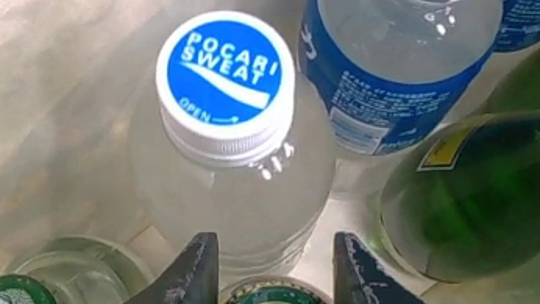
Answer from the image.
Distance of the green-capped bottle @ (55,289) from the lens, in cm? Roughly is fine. Around 16cm.
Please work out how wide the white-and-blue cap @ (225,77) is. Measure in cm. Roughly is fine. Around 3cm.
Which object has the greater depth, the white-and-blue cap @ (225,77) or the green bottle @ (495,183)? The green bottle.
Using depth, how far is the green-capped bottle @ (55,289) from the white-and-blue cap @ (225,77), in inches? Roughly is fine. Around 3in.
